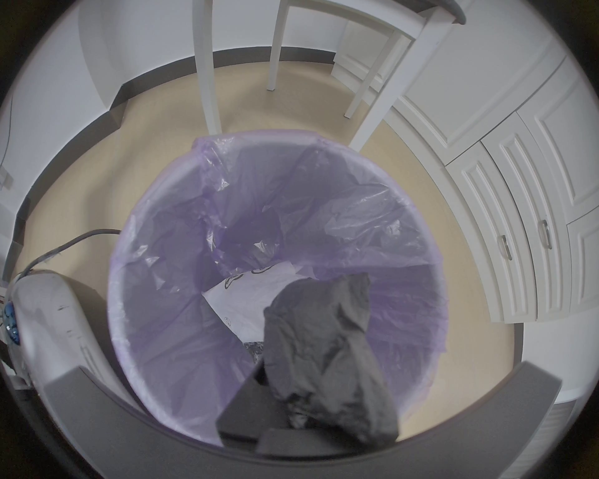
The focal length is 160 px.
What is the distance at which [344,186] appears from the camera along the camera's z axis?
0.414ft

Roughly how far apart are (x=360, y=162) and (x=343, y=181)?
2.1 cm

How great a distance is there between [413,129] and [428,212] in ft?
1.222

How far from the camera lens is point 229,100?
0.437 m

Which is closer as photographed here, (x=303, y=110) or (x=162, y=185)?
(x=162, y=185)

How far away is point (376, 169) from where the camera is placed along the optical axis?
113mm

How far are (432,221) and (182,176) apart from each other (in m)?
0.671

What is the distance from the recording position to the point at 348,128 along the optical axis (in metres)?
0.508

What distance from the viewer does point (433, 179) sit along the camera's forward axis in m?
0.548

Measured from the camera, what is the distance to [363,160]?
113 mm

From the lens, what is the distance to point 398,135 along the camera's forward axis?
23.28 inches

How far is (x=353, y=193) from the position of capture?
0.418ft

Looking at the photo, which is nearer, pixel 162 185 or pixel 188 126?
pixel 162 185

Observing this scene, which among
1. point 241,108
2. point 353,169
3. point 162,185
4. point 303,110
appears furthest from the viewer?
point 303,110

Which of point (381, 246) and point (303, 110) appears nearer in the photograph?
point (381, 246)

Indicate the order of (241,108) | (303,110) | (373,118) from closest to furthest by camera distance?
(373,118), (241,108), (303,110)

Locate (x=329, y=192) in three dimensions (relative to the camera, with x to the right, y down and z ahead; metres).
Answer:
(0.026, -0.041, 0.135)

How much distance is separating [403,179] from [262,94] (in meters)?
0.614

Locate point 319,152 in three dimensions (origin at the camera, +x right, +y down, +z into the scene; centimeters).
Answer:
(1.5, -6.5, 11.2)

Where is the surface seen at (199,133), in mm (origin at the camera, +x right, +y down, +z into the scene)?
(-288, -308, 370)

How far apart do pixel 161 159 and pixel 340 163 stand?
47.7 cm

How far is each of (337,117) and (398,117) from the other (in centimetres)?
30.2

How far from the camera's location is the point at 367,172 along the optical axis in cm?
11.5
